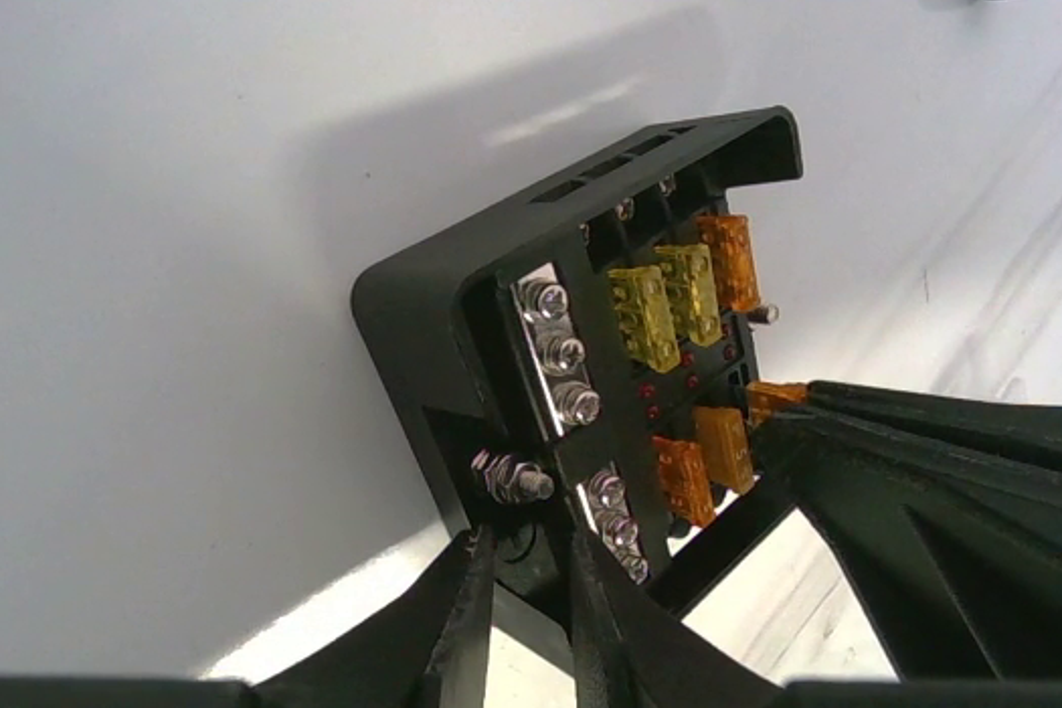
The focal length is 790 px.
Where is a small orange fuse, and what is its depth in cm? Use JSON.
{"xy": [680, 468], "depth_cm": 15.8}
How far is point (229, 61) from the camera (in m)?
0.118
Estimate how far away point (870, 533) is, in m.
0.150
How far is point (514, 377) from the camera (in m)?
0.134
